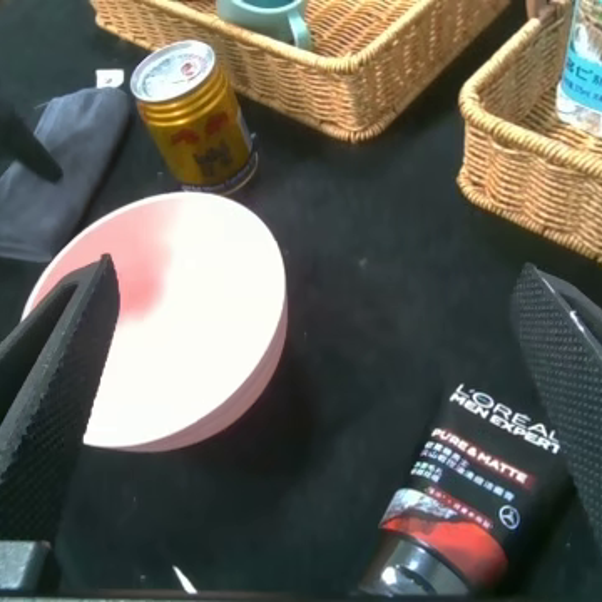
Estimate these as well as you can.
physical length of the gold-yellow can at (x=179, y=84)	11 cm
